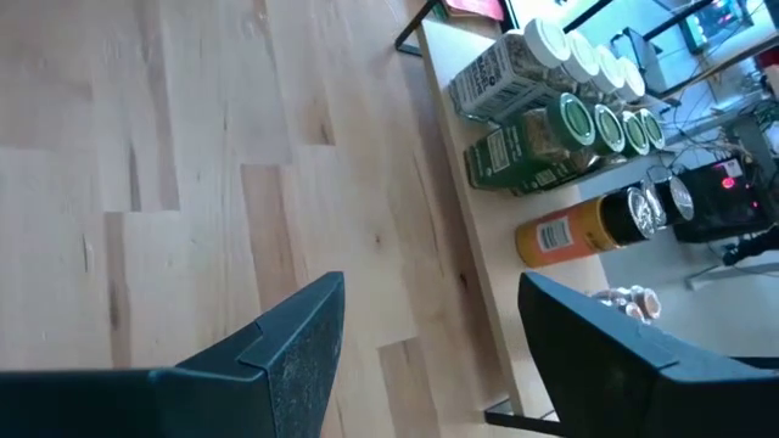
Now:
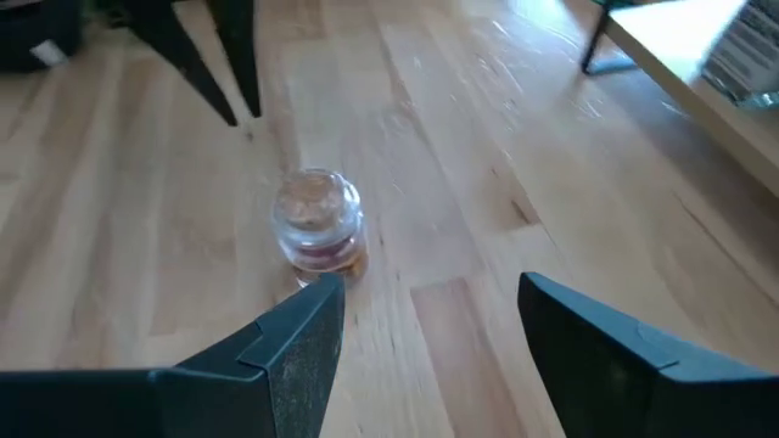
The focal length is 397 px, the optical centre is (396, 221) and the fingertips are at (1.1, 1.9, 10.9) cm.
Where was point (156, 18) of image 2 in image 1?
out of view
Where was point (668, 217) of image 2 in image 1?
[405, 166]
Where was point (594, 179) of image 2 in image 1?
[376, 130]
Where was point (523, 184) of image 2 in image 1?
[332, 117]
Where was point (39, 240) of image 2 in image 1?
out of view
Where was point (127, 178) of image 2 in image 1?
out of view
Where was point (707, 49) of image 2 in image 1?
[456, 74]
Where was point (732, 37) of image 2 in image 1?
[466, 74]
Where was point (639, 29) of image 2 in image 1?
[433, 41]
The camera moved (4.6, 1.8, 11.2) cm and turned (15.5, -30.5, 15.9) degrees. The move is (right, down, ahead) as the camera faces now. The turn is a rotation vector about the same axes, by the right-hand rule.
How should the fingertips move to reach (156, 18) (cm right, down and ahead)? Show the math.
Match in image 1: out of view, so can't triangulate
Estimated depth ≈ 18.6 cm
Right of the camera ≈ -11.4 cm
Down from the camera ≈ -9.6 cm
Offset = (right, down, depth) − fingertips = (-11.4, -9.6, 18.6) − (1.1, 1.9, 10.9) = (-12.5, -11.5, 7.7) cm
Between the fingers? no
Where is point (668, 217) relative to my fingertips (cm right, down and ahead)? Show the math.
Match in image 1: (405, 166)
Lens distortion: small, but the parallax is too slight for a reliable depth
Estimated depth ≈ 23.4 cm
Right of the camera ≈ 16.2 cm
Down from the camera ≈ -0.3 cm
Offset = (right, down, depth) − fingertips = (16.2, -0.3, 23.4) − (1.1, 1.9, 10.9) = (15.1, -2.2, 12.5) cm
Between the fingers? no
